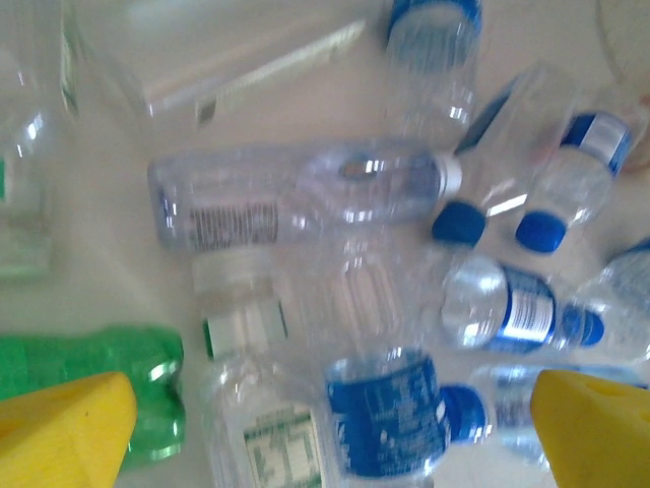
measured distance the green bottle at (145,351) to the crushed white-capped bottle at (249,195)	8.1 cm.
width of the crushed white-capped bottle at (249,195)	4.9 cm.
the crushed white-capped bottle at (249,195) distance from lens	19.0 cm.
